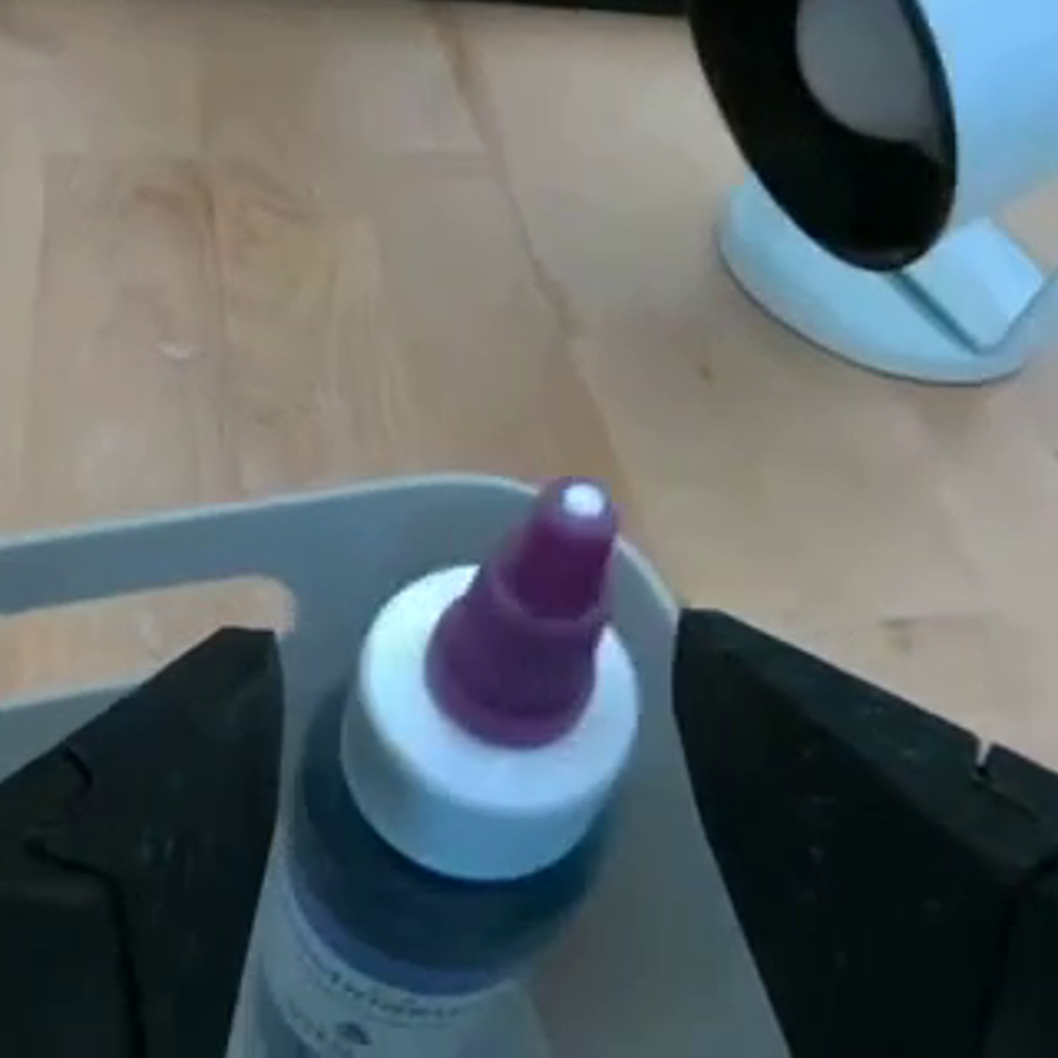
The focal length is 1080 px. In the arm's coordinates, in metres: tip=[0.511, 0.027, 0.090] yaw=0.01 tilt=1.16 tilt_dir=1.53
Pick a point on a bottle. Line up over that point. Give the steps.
Bottle: at (474, 732)
Where the gripper would land: (377, 990)
Offset right in the picture: about -0.003 m
Offset up in the picture: about -0.016 m (as if seen from straight overhead; perspective puts the point's pixel above the landing spot)
Picture right, in the arm's axes = (cos(yaw), sin(yaw)) = (cos(0.01), sin(0.01)) = (1.000, 0.010)
Picture up, in the arm's axes = (-sin(yaw), cos(yaw)) = (-0.010, 1.000)
Move = offset right * picture right + offset up * picture up = -0.003 * (1.000, 0.010) + (-0.016) * (-0.010, 1.000) = (-0.003, -0.016) m
New position = tip + move = (0.511, 0.027) + (-0.003, -0.016) = (0.508, 0.011) m
Length of the move = sqrt((-0.003)^2 + (-0.016)^2) = 0.016 m
Already lined up (within 0.02 m)? 0.016 < 0.02, so yes
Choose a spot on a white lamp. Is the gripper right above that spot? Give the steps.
White lamp: at (957, 18)
Where the gripper would land: (377, 990)
Offset right in the picture: about 0.103 m
Offset up in the picture: about 0.148 m
Picture right, in the arm's axes = (cos(yaw), sin(yaw)) = (cos(0.01), sin(0.01)) = (1.000, 0.010)
Picture up, in the arm's axes = (-sin(yaw), cos(yaw)) = (-0.010, 1.000)
Move = offset right * picture right + offset up * picture up = 0.103 * (1.000, 0.010) + 0.148 * (-0.010, 1.000) = (0.102, 0.149) m
New position = tip + move = (0.511, 0.027) + (0.102, 0.149) = (0.613, 0.176) m
Length of the move = sqrt(0.102^2 + 0.149^2) = 0.181 m
Lined up (within 0.02 m)? 0.181 >= 0.02, so no
